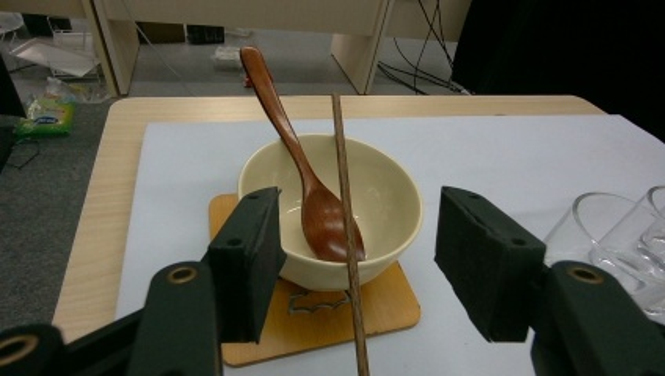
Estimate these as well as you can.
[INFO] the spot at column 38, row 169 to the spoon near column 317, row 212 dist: 132.0 cm.
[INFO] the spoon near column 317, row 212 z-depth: 23.8 cm.
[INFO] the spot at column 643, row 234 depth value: 24.1 cm.
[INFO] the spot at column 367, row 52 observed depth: 177.9 cm.
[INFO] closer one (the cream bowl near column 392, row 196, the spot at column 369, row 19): The cream bowl near column 392, row 196.
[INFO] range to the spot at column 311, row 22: 156.2 cm.
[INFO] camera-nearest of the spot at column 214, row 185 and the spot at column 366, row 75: The spot at column 214, row 185.
